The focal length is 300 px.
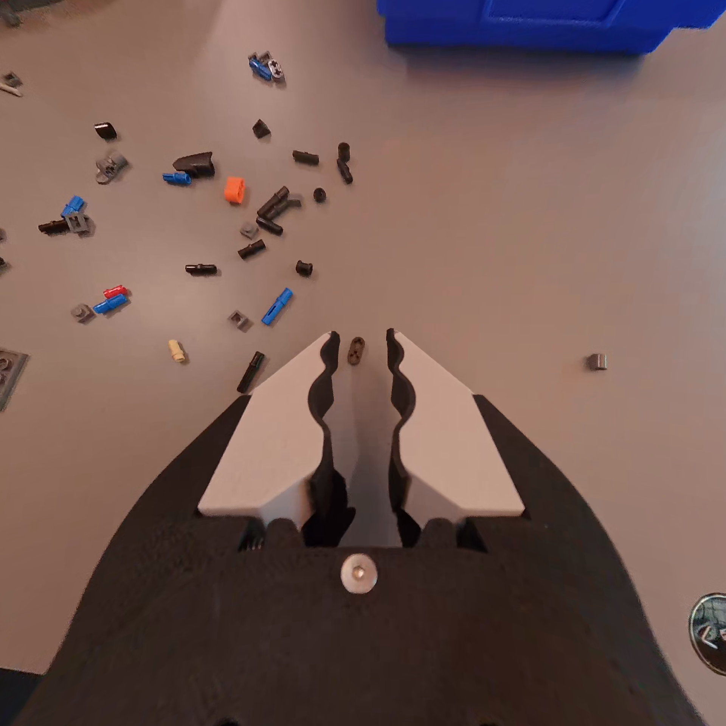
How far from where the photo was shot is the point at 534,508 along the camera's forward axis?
0.064 metres

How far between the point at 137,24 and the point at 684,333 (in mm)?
410

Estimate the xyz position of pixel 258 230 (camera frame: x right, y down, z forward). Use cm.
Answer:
(-6.4, -8.1, 18.5)

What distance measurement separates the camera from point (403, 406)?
10.7 cm

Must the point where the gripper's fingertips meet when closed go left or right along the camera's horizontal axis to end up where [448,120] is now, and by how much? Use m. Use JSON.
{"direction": "right", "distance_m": 0.056}

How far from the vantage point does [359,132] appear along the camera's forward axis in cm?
20.0

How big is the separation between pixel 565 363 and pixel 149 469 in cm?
23.3

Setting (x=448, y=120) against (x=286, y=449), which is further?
(x=448, y=120)

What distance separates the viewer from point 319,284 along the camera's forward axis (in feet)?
0.590

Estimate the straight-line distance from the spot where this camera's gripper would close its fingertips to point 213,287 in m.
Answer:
0.096

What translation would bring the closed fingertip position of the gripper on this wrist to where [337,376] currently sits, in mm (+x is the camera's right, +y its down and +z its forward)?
(-15, 23, 17)

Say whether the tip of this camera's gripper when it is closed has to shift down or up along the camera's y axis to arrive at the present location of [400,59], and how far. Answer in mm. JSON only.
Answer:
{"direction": "up", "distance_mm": 196}

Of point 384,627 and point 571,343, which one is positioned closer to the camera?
point 384,627

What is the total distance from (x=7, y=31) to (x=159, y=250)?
20.3cm

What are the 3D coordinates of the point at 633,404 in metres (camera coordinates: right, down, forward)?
(0.150, 0.023, 0.169)

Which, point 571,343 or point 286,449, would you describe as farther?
point 571,343

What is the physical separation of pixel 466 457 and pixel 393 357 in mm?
58

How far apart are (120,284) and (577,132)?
30.5cm

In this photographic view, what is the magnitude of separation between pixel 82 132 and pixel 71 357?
0.149 m

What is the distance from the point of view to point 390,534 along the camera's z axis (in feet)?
0.507

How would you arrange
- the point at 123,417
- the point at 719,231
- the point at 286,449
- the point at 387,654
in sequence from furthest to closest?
the point at 719,231, the point at 123,417, the point at 286,449, the point at 387,654

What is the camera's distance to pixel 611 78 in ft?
0.693

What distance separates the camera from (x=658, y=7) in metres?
0.175

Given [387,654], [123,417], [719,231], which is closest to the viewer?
[387,654]

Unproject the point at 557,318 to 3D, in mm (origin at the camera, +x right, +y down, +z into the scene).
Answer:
(114, -26, 178)

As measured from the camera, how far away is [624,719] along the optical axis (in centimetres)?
3.7

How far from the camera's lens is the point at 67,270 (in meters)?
0.178
